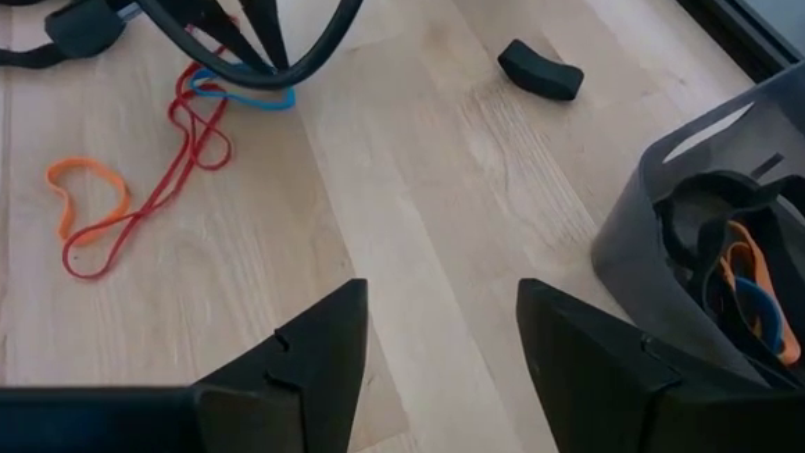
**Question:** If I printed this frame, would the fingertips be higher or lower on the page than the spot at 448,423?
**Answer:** Higher.

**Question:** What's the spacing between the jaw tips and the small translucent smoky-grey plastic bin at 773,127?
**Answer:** 24.4 centimetres.

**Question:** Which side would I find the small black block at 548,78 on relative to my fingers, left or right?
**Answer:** Right.

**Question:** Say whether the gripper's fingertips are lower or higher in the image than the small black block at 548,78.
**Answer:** Lower.

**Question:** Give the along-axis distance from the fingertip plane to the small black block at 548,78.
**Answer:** 20.7 centimetres.

